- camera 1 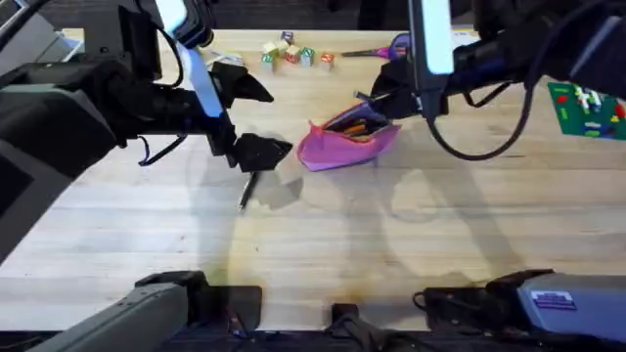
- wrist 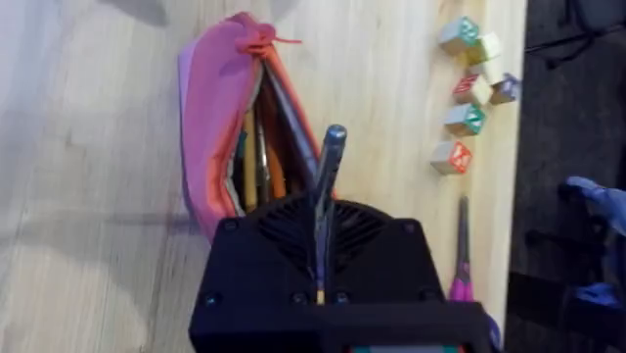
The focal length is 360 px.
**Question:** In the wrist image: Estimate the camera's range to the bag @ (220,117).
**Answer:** 9.9 inches

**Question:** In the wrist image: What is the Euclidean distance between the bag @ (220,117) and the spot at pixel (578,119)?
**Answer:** 102.2 inches

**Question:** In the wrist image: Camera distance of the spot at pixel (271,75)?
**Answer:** 9.6 inches

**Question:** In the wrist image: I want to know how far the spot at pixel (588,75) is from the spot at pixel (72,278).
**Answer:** 111.9 inches

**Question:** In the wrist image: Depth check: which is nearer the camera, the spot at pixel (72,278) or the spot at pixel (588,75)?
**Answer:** the spot at pixel (72,278)

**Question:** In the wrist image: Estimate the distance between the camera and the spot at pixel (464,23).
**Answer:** 16.9 inches

